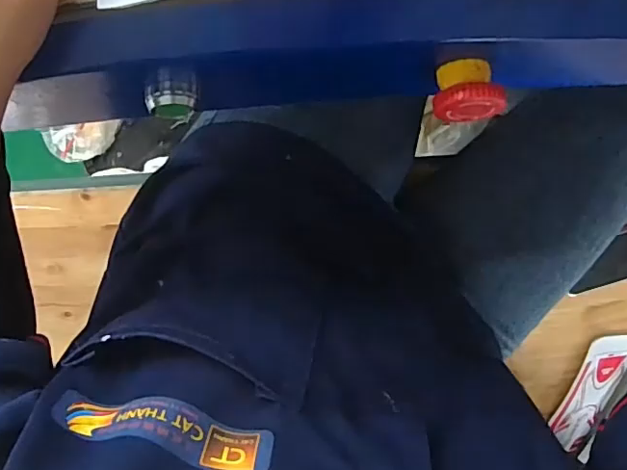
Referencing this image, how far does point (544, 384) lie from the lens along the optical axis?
2.541 ft

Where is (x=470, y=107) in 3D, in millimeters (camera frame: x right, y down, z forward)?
(81, -65, 293)

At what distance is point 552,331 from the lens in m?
0.716

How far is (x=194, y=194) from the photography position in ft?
1.470

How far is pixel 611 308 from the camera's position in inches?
27.58

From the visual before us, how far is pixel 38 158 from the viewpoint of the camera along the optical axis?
1.513 metres

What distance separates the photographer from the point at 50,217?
595 millimetres

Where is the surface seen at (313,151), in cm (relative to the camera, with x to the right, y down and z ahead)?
(0.0, -6.6, 46.8)

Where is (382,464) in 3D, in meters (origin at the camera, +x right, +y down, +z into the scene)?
(0.029, 0.095, 0.231)

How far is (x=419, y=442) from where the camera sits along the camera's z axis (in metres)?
0.249

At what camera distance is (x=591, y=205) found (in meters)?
0.474

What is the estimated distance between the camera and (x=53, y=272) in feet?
2.068
